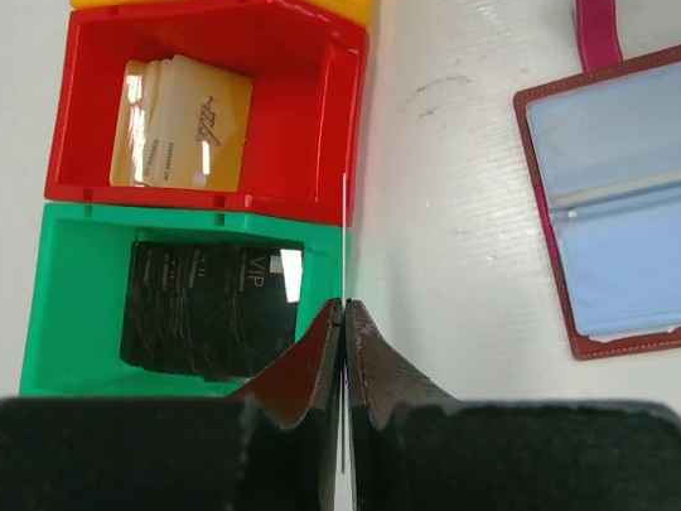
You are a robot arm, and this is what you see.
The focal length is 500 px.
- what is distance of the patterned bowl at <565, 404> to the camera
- I can't spot any patterned bowl.
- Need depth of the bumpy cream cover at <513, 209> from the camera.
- I don't see any bumpy cream cover in this image.
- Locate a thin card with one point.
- <344, 263>
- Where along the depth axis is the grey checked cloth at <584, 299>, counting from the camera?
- I don't see a grey checked cloth.
